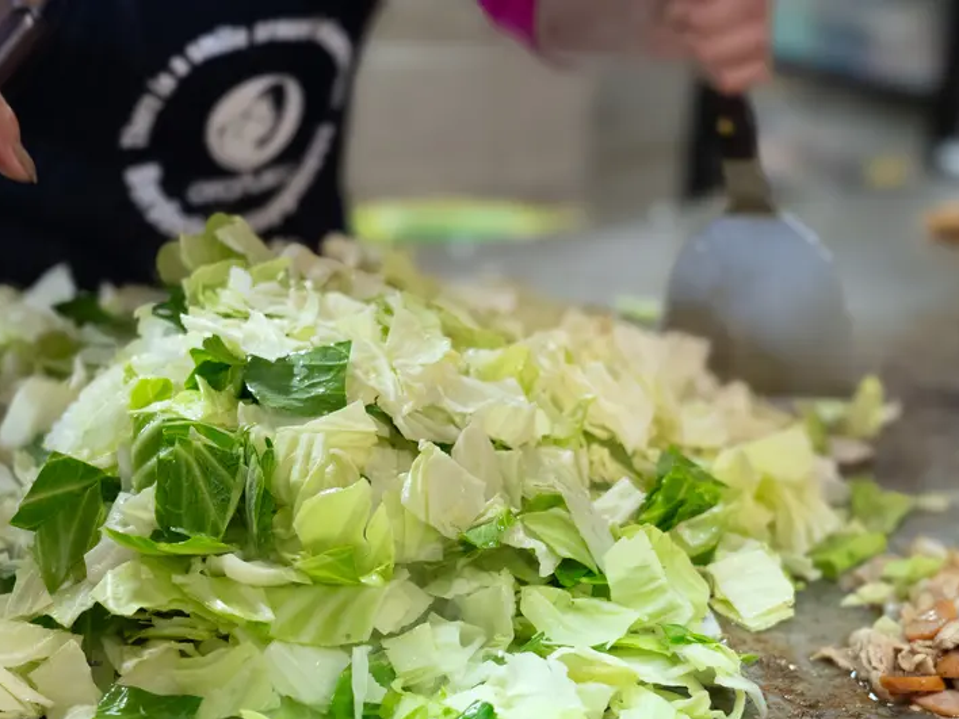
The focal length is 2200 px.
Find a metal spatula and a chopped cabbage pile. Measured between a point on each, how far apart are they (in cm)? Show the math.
Metal spatula: pixel (760, 283), depth ≈ 107.7 cm
Chopped cabbage pile: pixel (336, 592), depth ≈ 81.2 cm
Gap across the image ≈ 24.3 cm
Depth gap = 107.7 - 81.2 = 26.5 cm
Total distance = sqrt(gap across the image^2 + depth gap^2) = sqrt(24.3^2 + 26.5^2) = 36.0 cm
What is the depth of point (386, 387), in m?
0.850
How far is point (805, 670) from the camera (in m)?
0.865
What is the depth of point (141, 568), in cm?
80.9
